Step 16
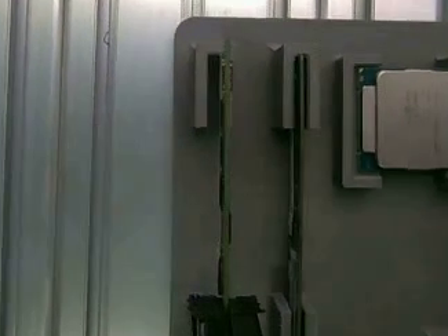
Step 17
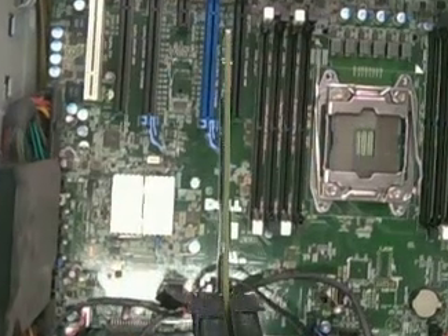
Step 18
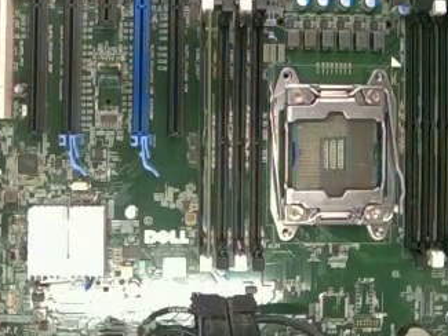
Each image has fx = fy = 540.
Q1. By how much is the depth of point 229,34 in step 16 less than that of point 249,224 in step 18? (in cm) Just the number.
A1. 9.1

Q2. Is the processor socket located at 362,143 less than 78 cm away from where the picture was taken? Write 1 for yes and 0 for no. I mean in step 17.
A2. 1

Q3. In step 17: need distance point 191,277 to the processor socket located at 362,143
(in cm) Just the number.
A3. 15.6

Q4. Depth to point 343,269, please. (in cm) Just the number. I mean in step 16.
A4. 25.2

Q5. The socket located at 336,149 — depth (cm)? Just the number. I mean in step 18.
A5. 33.0

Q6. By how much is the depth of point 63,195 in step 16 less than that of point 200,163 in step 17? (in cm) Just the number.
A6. 14.7

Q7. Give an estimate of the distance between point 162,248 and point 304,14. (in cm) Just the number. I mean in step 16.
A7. 12.6

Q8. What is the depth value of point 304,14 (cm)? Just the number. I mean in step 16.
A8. 24.9

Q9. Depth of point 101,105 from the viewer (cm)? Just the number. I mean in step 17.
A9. 38.5

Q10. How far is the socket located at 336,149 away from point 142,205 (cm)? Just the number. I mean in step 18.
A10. 12.1

